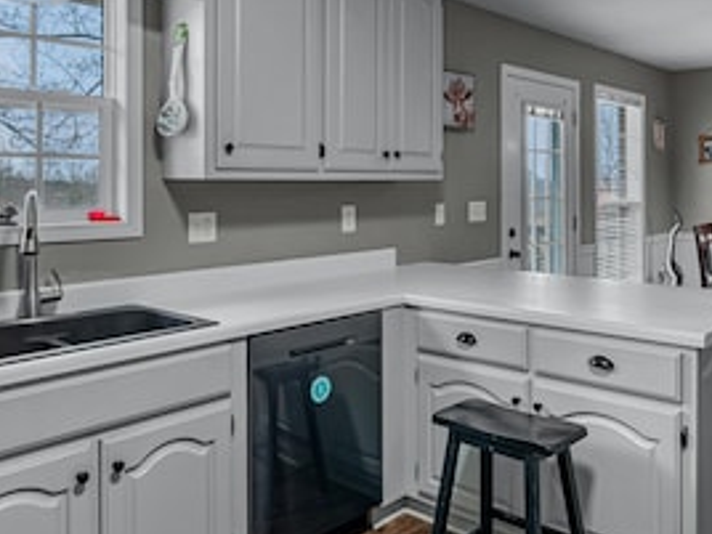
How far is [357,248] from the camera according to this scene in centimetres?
346

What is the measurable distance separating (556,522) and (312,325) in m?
0.98

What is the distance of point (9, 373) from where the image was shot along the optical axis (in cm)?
181

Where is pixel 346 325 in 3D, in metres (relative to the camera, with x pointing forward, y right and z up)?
(2.53, -0.01, -0.18)

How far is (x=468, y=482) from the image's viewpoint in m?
2.66

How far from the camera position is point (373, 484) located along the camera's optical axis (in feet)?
8.83

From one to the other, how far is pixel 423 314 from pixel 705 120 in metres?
4.62

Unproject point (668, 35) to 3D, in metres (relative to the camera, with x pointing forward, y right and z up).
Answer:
(4.76, 2.18, 1.60)

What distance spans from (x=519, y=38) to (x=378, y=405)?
274 centimetres

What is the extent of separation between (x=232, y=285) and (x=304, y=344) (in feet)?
2.12

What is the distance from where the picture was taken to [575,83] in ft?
16.1

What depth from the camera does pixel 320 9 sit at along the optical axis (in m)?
2.83

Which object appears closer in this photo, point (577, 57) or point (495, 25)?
point (495, 25)

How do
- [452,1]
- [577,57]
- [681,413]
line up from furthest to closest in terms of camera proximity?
[577,57], [452,1], [681,413]

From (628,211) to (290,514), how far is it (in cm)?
433

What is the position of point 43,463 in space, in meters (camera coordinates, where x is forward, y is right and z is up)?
(1.91, -0.71, -0.44)

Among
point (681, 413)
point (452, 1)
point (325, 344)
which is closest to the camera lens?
point (681, 413)

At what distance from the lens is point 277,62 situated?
107 inches

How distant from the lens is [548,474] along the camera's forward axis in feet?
7.73

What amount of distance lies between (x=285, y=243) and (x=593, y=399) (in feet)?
4.79

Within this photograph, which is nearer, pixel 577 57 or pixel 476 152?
pixel 476 152

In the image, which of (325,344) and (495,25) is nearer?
(325,344)

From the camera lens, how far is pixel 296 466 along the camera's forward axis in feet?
7.98
